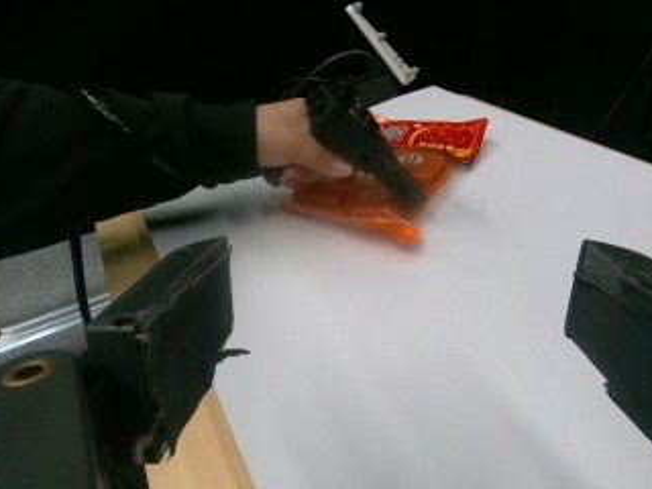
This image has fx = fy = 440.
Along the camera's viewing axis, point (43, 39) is 976 millimeters out.
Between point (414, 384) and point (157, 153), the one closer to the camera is point (414, 384).
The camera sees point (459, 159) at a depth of 501 millimeters.
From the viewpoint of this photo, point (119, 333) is 64 millimeters away.
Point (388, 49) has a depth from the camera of 343 millimeters.
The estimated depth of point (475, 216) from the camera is 422 millimeters.
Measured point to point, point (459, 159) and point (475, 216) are 106 millimeters apart.
